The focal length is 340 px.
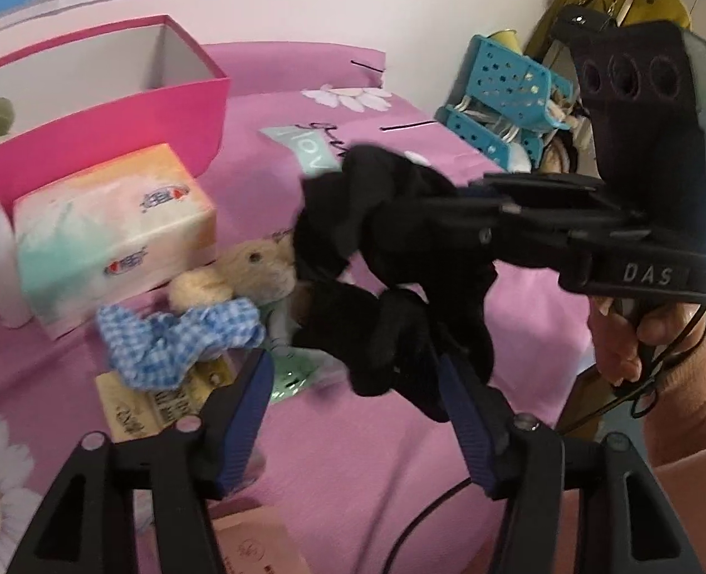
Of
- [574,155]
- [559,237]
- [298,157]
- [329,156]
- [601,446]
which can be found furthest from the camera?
[574,155]

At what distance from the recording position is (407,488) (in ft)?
0.564

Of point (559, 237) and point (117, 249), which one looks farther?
point (117, 249)

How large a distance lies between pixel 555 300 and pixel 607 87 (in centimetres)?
25.8

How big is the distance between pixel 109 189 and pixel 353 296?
15.7 centimetres

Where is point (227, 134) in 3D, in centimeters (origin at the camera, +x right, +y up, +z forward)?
(-12.9, 15.5, 30.8)

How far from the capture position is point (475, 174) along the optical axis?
0.411m

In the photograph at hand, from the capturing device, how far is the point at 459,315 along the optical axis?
0.140 meters

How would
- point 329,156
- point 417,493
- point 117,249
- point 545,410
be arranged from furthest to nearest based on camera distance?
point 329,156 → point 545,410 → point 417,493 → point 117,249

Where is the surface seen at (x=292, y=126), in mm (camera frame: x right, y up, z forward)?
(-69, 180, 350)

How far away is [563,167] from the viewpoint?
3.247 ft

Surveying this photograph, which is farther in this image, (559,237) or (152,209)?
(152,209)

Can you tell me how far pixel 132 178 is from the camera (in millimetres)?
168

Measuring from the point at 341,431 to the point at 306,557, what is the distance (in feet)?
0.252

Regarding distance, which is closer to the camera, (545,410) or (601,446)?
(601,446)

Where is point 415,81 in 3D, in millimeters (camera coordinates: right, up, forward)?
(141, 458, 659)

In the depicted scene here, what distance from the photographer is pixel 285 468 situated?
0.161 metres

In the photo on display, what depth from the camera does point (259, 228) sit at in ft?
0.816

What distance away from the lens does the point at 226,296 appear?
0.575 ft

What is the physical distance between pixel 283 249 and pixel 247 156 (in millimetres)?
157

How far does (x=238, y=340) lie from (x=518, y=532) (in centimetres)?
14.0

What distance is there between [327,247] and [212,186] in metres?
0.185

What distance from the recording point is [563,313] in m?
0.309
